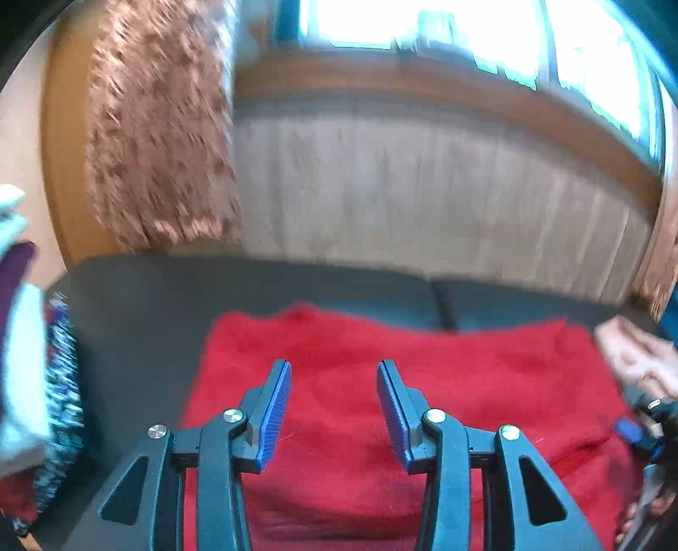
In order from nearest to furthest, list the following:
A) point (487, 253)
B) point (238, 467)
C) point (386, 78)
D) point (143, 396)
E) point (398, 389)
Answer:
1. point (238, 467)
2. point (398, 389)
3. point (143, 396)
4. point (386, 78)
5. point (487, 253)

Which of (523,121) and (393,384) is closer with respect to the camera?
(393,384)

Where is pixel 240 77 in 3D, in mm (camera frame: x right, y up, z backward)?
(-184, 415, -353)

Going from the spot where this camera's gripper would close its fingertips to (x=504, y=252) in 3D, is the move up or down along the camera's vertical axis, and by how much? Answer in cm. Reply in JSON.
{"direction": "up", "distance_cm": 13.4}

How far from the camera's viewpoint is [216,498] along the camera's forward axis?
4.3 cm

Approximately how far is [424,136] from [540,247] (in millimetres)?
425

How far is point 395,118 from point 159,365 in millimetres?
567

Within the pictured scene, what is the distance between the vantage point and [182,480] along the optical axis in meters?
0.061

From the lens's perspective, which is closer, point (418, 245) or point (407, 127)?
point (407, 127)

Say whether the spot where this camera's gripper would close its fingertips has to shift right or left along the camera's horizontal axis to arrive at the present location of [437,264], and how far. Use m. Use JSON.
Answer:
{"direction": "right", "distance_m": 0.255}

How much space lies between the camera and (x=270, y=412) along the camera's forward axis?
8.5 centimetres

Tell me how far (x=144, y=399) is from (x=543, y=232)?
0.839 meters

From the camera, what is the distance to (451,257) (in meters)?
0.599

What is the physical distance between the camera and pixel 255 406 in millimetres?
86

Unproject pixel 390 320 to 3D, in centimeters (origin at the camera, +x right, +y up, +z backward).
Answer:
(6.8, -3.6, -32.1)

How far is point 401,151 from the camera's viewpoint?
471 millimetres

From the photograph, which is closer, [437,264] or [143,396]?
[143,396]

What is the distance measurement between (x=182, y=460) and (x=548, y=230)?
0.772m

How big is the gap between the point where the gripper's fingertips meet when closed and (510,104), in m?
0.605

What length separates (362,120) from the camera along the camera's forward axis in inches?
17.40

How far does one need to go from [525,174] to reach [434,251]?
0.989 feet

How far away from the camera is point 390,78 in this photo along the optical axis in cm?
35.5

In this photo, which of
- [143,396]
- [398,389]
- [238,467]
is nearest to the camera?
[238,467]

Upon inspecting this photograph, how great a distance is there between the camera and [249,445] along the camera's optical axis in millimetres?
69

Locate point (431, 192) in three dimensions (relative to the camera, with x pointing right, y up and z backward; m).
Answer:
(0.208, 0.215, -0.512)

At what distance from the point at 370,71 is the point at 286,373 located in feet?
1.659

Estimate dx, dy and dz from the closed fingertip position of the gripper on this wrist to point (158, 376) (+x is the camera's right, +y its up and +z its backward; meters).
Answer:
(-0.199, -0.061, -0.101)
